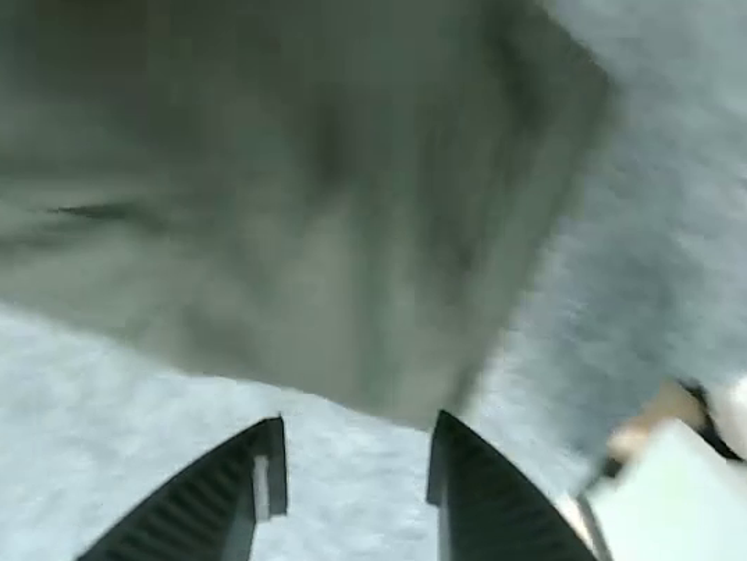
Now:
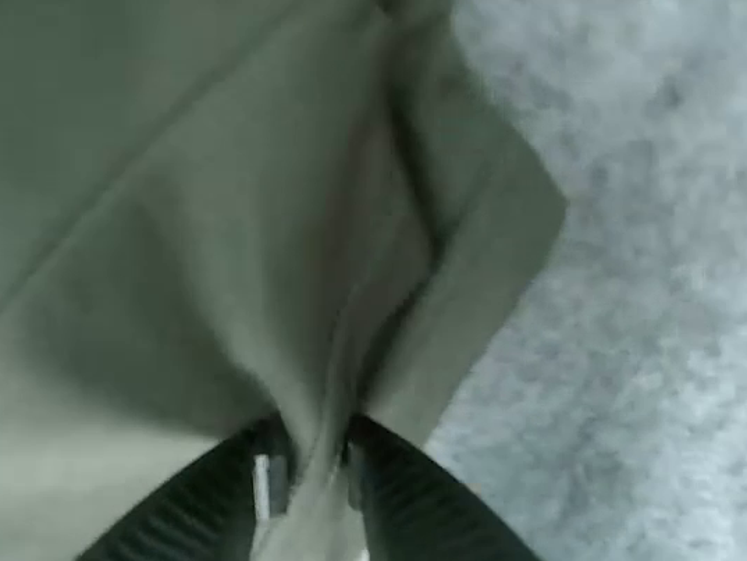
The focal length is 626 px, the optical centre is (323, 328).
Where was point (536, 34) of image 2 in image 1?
out of view
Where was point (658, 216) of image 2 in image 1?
[709, 71]
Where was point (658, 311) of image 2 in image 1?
[718, 143]
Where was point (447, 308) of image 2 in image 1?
[566, 141]
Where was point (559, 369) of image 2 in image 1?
[649, 193]
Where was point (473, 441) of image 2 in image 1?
[587, 256]
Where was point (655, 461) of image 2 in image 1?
[729, 271]
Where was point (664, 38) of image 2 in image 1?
out of view
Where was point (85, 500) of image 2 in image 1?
[314, 305]
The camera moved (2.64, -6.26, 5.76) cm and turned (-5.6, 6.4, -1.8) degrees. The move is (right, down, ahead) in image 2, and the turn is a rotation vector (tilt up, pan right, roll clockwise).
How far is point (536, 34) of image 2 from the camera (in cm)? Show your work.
Match in image 1: out of view, so can't triangulate
Depth ≈ 9.9 cm
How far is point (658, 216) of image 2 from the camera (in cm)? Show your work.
Match in image 1: (709, 71)
Lens distortion: small
With the camera's turn undone = (709, 71) rotated by (5.6, -6.4, 1.8) degrees = (641, 26)
Shift in y = 26 − 216 = -190 px
Pixels from centre = 26 − 328 = -302 px
Depth = (focal length × move down − pixels from centre × move ahead) / shift = (626 × (-6.26) − (-302) × 5.76) / (-190) = (-3918.76 − (-1739.52)) / (-190) = -2179.24 / (-190) = 11.5 cm
